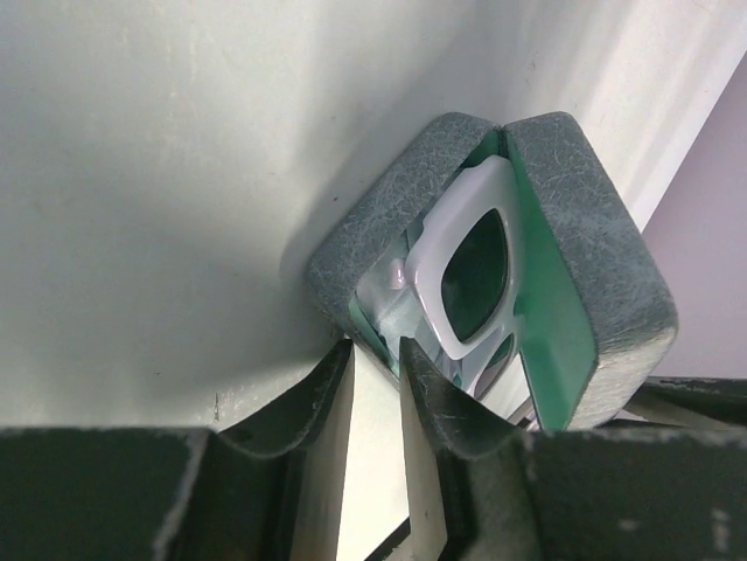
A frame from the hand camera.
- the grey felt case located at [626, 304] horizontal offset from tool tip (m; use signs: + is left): -0.06
